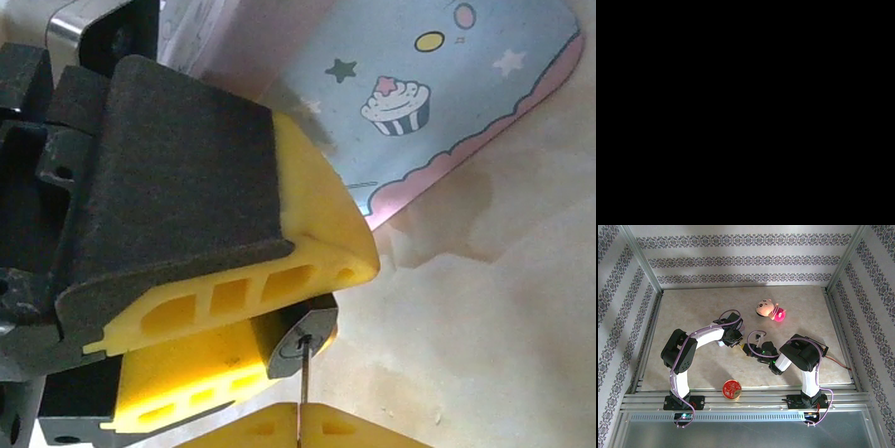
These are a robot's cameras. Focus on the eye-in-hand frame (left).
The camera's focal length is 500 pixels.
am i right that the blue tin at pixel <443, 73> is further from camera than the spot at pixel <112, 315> yes
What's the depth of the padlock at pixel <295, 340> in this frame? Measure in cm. The camera is 11.3 centimetres from the padlock at pixel <295, 340>.
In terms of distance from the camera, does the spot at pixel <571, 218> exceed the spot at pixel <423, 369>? no
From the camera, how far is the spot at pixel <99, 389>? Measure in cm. That's 11.0 centimetres.
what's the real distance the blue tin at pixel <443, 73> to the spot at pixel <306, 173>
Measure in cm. Just about 3.9 centimetres.
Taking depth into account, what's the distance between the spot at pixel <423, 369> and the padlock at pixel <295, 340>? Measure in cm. approx 3.8 centimetres
